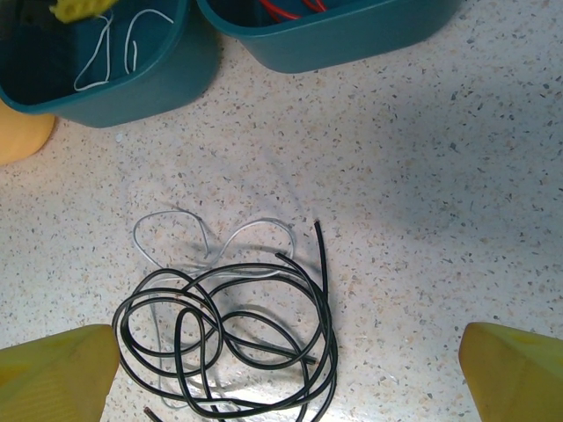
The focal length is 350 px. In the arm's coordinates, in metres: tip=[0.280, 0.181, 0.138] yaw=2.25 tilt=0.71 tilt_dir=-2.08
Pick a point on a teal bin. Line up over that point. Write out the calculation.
Teal bin: at (356, 30)
Going straight down, the gripper lands at: (349, 307)
Gap right in the image ≈ 0.018 m
Gap up in the image ≈ 0.148 m
Image right, in the arm's axes = (cos(yaw), sin(yaw)) = (cos(2.25), sin(2.25)) = (-0.628, 0.778)
Image up, in the arm's axes = (-sin(yaw), cos(yaw)) = (-0.778, -0.628)
Move = gap right × image right + gap up × image up = 0.018 × (-0.628, 0.778) + 0.148 × (-0.778, -0.628) = (-0.126, -0.079) m
New position = tip + move = (0.280, 0.181) + (-0.126, -0.079) = (0.154, 0.102) m
Distance to move = √((-0.126)² + (-0.079)²) = 0.149 m
Lined up to begin with (within 0.02 m)? 0.149 ≥ 0.02, so no
